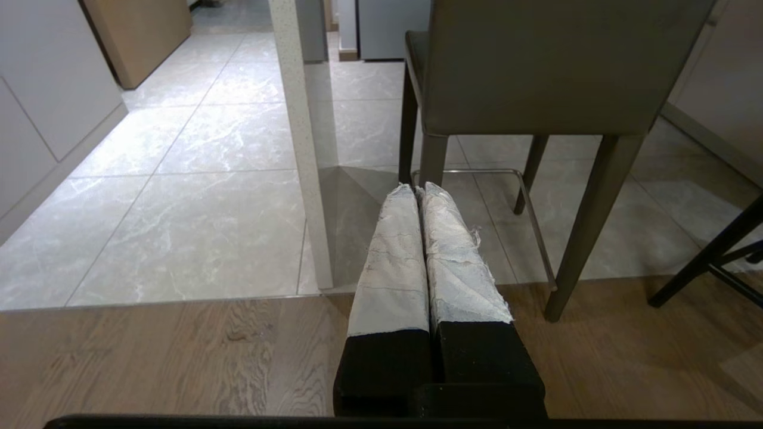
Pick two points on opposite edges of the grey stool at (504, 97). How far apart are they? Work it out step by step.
True size ≈ 51.5 cm
Edge pixels: (406, 49), (633, 161)
Apparent size = √((633 − 406)² + (161 − 49)²) = 253 px
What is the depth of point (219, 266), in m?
1.149
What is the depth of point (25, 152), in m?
1.311
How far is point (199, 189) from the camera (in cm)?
142.5
